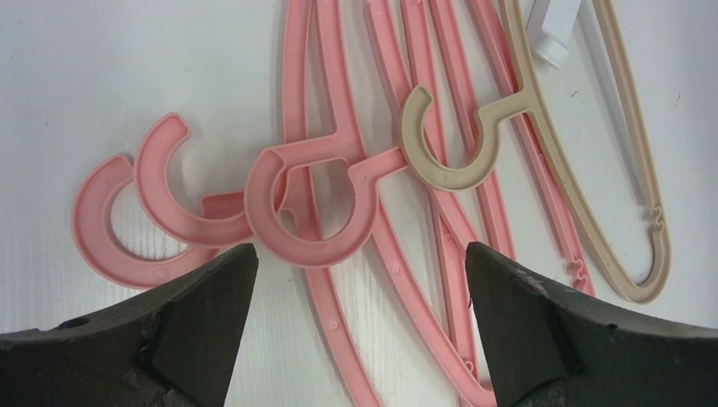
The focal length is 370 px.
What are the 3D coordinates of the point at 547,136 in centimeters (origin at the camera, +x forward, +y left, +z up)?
(28.3, -14.2, 5.3)

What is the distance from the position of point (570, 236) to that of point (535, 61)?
0.148 m

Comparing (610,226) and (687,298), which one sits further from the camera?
(687,298)

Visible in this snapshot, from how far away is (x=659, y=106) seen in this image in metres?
0.353

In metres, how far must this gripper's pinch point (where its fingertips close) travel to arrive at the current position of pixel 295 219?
0.089

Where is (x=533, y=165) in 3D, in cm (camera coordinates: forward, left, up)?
(29.1, -13.5, 3.1)

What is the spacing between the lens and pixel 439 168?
9.58 inches

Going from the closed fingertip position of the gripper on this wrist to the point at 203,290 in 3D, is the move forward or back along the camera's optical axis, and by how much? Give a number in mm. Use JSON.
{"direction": "back", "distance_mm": 50}

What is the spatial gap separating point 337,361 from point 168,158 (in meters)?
0.157

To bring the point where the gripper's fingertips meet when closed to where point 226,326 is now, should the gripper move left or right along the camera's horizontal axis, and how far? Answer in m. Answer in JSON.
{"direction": "left", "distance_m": 0.043}

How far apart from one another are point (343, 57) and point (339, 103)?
0.104 ft

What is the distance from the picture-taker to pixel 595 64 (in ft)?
1.073

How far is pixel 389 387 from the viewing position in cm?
24.6

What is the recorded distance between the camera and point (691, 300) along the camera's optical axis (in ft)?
1.160

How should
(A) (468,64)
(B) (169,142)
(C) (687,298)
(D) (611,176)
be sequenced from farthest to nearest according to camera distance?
(C) (687,298), (D) (611,176), (A) (468,64), (B) (169,142)

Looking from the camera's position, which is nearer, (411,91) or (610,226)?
(411,91)

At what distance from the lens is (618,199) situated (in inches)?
12.86

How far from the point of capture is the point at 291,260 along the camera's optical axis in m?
0.204

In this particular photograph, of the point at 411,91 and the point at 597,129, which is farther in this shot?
the point at 597,129

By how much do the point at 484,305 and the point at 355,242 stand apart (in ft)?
0.340

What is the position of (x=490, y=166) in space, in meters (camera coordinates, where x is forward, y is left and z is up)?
(0.259, -0.089, 0.027)

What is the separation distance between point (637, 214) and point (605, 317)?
0.331m

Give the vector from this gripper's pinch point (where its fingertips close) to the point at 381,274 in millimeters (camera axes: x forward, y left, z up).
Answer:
(100, -13, -29)

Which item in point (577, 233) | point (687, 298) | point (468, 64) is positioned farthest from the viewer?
point (687, 298)

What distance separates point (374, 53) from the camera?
0.840ft

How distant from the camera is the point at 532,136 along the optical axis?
288mm

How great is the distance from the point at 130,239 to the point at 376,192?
0.142m
